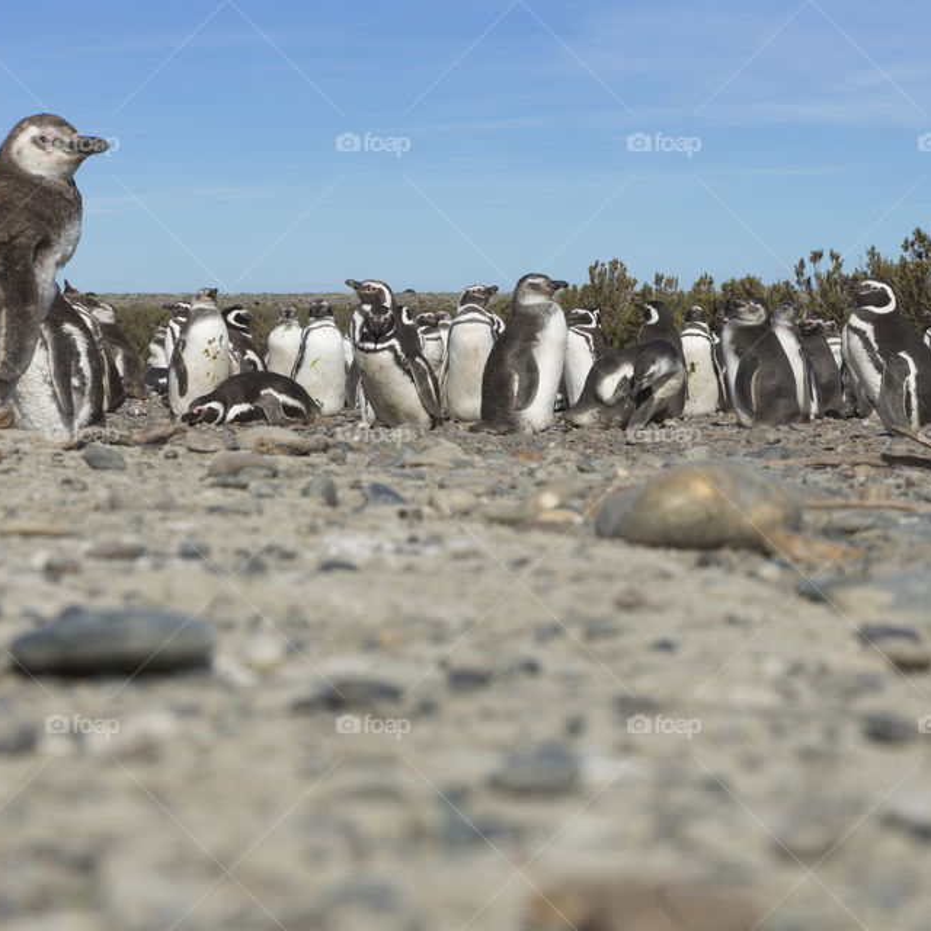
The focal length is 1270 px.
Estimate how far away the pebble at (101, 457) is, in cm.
562.7
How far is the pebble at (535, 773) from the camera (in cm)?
185.4
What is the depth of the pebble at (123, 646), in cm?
237.1
